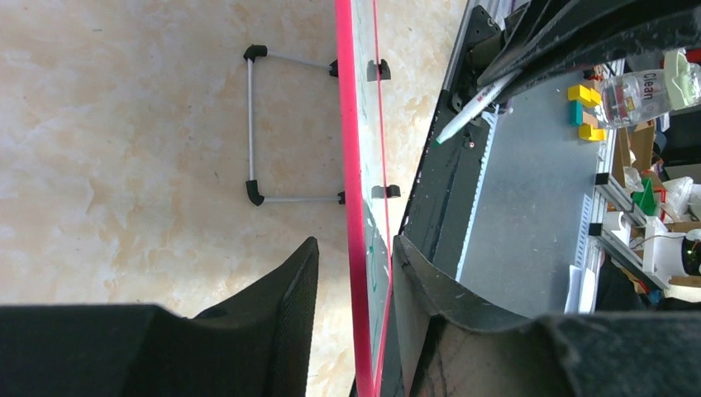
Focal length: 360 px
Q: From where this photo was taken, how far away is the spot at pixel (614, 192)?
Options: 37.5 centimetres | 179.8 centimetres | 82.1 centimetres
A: 82.1 centimetres
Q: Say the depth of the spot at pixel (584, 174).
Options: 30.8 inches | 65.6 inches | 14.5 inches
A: 30.8 inches
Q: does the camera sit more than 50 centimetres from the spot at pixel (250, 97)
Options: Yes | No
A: No
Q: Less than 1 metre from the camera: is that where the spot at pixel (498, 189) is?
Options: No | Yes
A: Yes
